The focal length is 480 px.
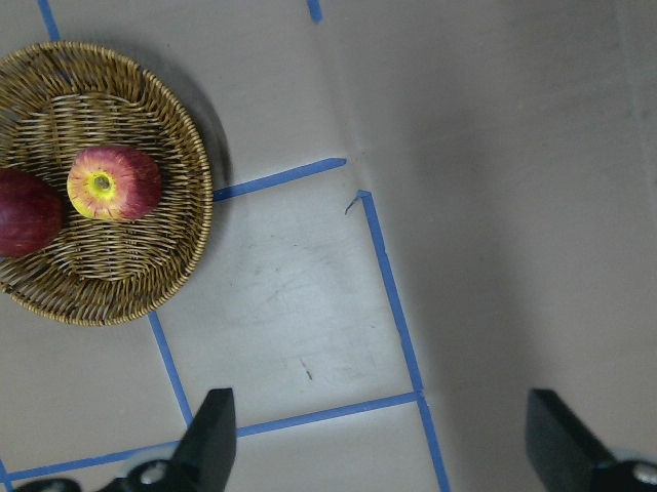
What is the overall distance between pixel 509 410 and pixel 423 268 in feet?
0.536

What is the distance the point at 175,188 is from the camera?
44.9 centimetres

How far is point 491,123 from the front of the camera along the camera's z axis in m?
0.412

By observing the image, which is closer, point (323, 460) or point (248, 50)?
point (248, 50)

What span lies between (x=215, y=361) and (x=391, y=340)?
0.178 meters

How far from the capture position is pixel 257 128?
434mm

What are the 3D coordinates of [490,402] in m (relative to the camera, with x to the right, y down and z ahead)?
(0.153, 0.149, 0.459)

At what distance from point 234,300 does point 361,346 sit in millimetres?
132

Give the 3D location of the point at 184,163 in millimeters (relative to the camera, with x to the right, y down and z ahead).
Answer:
(-136, -78, 439)

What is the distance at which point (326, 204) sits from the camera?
1.445ft

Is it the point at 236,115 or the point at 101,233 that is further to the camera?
the point at 101,233

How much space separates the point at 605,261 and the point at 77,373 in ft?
1.736

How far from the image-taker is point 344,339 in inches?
18.20

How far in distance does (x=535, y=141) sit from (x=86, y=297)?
43.9cm

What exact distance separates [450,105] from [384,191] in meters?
0.093

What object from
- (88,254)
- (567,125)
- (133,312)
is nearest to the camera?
(567,125)

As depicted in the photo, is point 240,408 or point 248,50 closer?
point 248,50

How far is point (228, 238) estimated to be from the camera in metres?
0.456

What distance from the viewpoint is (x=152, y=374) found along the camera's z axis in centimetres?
49.0

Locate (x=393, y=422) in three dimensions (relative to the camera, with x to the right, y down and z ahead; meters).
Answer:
(0.062, 0.174, 0.472)

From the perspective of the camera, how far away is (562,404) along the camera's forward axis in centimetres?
13.4

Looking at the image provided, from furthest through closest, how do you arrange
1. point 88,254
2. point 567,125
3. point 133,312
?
point 88,254 → point 133,312 → point 567,125

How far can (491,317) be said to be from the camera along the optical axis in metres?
0.444
